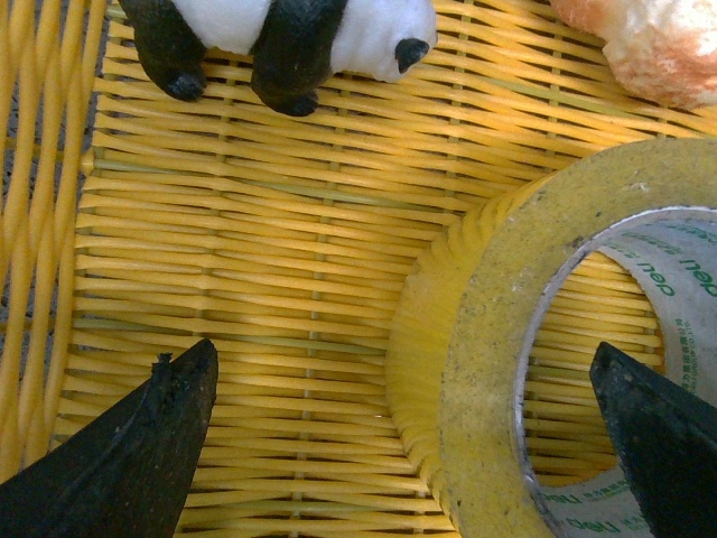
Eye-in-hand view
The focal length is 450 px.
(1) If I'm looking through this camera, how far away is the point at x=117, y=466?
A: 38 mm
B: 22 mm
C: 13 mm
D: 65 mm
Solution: D
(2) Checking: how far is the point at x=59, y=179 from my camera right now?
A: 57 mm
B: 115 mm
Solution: B
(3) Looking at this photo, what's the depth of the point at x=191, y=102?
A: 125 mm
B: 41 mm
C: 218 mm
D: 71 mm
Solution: A
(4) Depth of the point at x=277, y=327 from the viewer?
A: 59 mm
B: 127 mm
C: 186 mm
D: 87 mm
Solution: B
